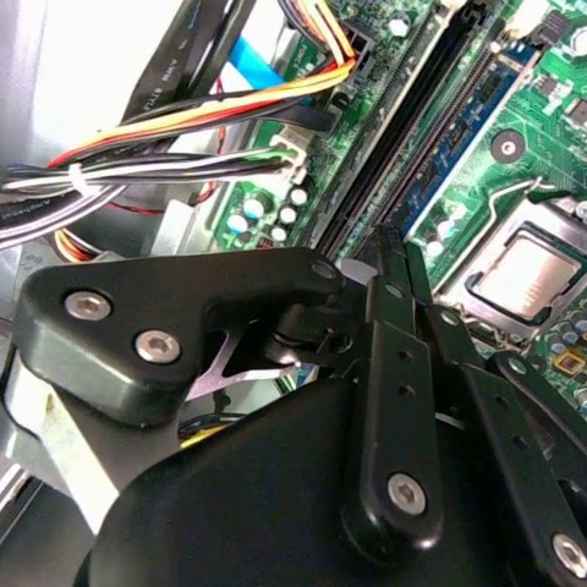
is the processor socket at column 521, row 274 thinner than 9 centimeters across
Yes.
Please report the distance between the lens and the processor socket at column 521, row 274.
19.4 centimeters.
